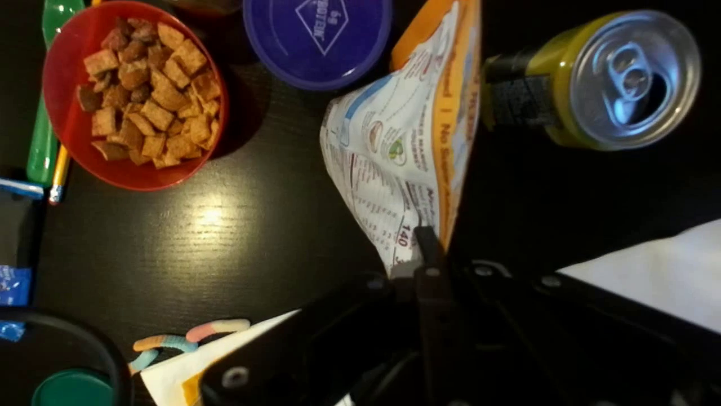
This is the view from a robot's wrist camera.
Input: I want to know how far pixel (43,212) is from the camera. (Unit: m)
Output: 0.338
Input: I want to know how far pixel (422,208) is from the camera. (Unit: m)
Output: 0.165
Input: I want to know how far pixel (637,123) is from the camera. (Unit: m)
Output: 0.175
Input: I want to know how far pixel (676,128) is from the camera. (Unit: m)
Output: 0.317
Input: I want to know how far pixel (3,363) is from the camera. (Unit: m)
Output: 0.370
